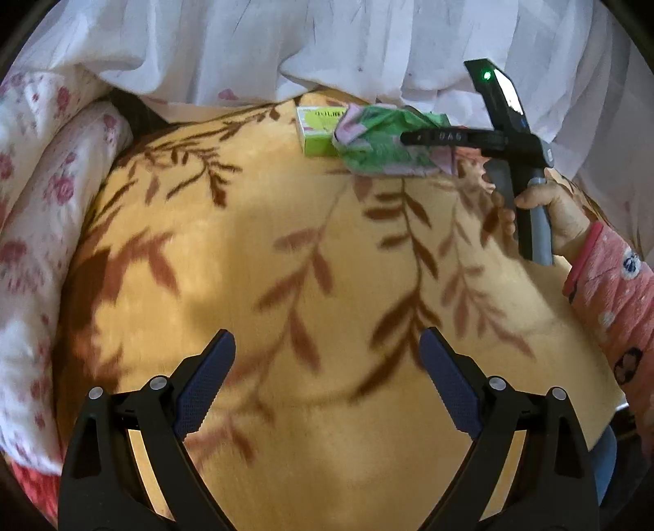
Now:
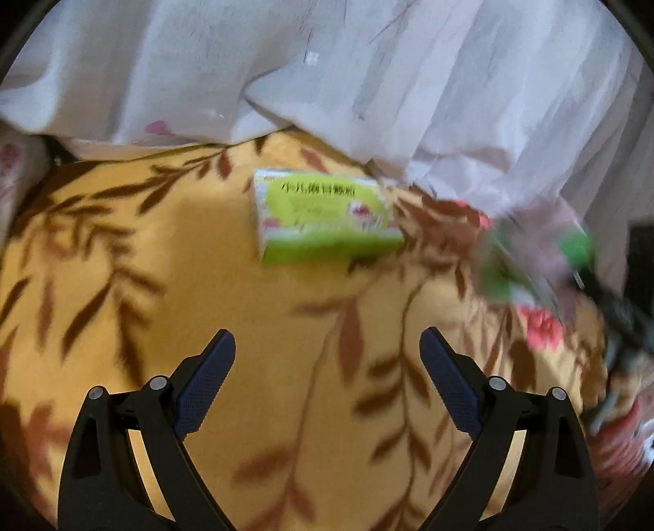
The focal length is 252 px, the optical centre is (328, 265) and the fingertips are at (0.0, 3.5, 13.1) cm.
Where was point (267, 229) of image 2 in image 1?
[305, 131]
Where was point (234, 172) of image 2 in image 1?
[282, 116]
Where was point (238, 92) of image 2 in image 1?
[276, 67]
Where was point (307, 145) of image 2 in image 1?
[330, 97]
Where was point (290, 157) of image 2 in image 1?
[319, 104]
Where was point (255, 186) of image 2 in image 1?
[296, 114]
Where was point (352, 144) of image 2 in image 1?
[359, 89]
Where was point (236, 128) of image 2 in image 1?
[279, 91]
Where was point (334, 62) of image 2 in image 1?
[333, 38]
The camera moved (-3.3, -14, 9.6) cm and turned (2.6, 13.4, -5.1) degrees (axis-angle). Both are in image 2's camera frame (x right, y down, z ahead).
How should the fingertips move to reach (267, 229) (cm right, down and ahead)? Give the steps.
In image 1: (305, 131)
Lens distortion: too large to triangulate
Depth ≈ 19.1 cm
Right of the camera ≈ -4.8 cm
Down from the camera ≈ -2.8 cm
Offset = (right, down, depth) - fingertips = (-4.8, -2.8, 19.1) - (0.0, 3.5, 13.1) = (-4.8, -6.3, 6.0) cm
Between the fingers? no
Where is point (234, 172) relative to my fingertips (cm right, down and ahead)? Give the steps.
In image 1: (282, 116)
Lens distortion: too large to triangulate
Depth ≈ 25.7 cm
Right of the camera ≈ -10.6 cm
Down from the camera ≈ -10.6 cm
Offset = (right, down, depth) - fingertips = (-10.6, -10.6, 25.7) - (0.0, 3.5, 13.1) = (-10.6, -14.1, 12.6) cm
Between the fingers? no
